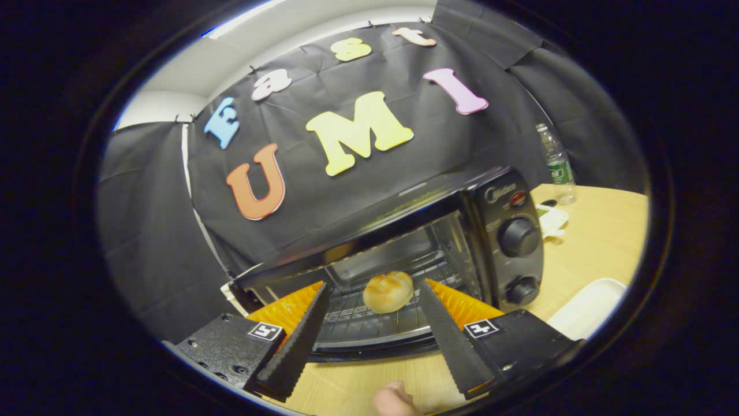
further back: pixel column 336, row 342 or the oven located at column 439, row 202 ... pixel column 336, row 342
further back: pixel column 268, row 270 or pixel column 508, row 222 ... pixel column 268, row 270
pixel column 254, row 256 distance from the oven located at column 439, row 202 (centimetres) ... 81.4
pixel column 385, row 193 range from camera (centimetres) ... 63.8
